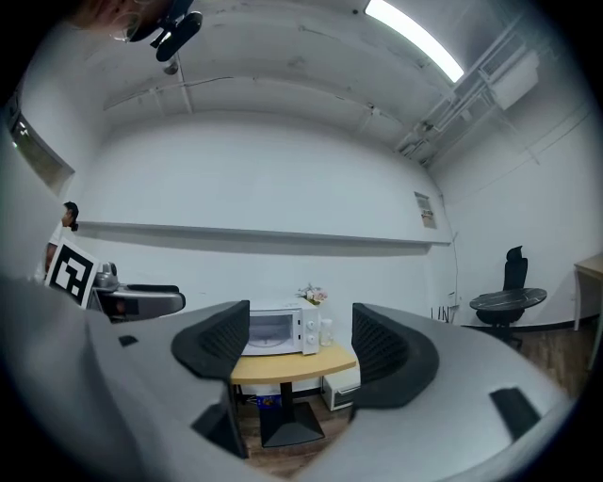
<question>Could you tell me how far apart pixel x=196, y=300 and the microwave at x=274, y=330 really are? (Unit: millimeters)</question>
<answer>Just about 669 millimeters.</answer>
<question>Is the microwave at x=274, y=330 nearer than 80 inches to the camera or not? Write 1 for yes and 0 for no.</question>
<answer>1</answer>
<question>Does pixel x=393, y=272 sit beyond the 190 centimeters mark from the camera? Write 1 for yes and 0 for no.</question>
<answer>0</answer>
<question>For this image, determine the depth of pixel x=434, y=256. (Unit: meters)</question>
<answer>Estimated at 1.669 meters.</answer>
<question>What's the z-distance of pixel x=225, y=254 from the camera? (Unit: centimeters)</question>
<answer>Roughly 107.4 centimeters from the viewpoint.</answer>
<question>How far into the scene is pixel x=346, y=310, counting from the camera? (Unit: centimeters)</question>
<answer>About 116.7 centimeters from the camera.</answer>
